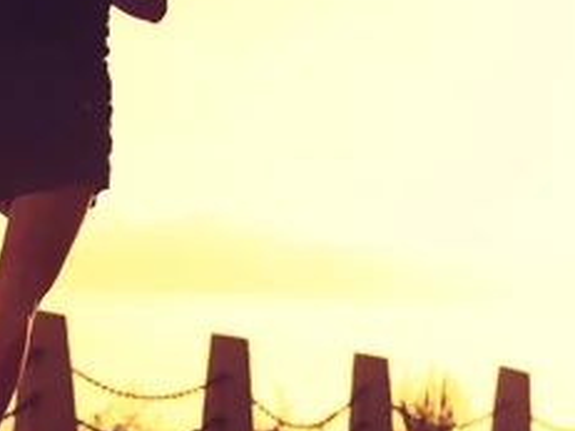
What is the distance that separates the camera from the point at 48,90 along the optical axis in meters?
6.48

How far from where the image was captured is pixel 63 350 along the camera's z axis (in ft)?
63.8

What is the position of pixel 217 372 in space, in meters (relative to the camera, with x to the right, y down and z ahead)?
(-0.68, 1.52, 22.57)

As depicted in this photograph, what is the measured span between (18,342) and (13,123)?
0.63 metres

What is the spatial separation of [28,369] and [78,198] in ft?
42.2

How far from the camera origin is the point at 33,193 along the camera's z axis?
258 inches

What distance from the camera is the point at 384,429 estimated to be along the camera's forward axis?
26227 millimetres

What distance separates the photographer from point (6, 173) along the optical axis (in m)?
6.55

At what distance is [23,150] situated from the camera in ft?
21.3

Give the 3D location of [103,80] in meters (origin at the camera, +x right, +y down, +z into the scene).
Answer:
(-0.52, -0.38, 6.62)

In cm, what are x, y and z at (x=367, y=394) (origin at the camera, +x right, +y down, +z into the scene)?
(89, 201, 2618)

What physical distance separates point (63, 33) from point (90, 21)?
0.31 ft

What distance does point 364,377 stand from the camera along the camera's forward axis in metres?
26.2

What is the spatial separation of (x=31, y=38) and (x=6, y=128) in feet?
0.88

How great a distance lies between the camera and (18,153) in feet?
21.3

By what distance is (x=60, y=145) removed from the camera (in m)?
6.48
